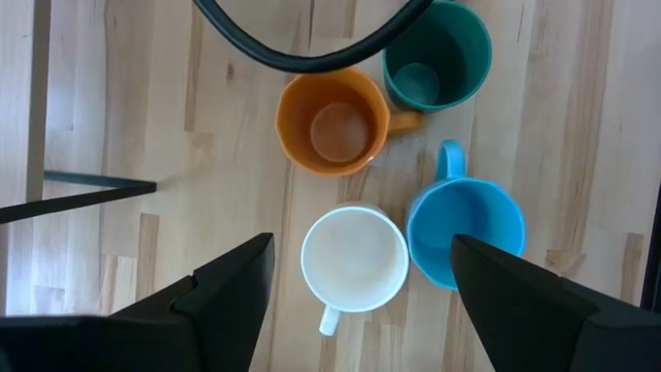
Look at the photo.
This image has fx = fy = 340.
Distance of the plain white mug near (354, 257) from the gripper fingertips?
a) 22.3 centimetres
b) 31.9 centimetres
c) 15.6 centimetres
a
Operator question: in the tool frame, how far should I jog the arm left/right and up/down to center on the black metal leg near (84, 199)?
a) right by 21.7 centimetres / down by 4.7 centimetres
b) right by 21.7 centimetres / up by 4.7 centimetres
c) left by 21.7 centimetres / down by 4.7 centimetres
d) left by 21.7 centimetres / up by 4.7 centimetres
c
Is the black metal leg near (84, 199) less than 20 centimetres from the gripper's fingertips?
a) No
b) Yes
a
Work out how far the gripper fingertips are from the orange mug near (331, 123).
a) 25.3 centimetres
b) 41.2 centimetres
a
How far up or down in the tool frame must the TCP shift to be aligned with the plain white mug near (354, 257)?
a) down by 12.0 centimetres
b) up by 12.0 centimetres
a
